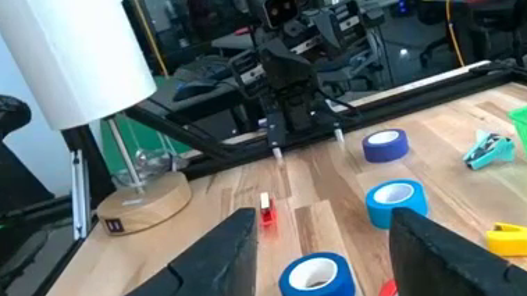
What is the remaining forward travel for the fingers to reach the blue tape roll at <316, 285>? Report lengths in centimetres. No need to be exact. Around 22 cm to go.
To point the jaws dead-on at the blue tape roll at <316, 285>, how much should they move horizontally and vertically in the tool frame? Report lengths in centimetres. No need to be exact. It's 1 cm to the right and 19 cm down.
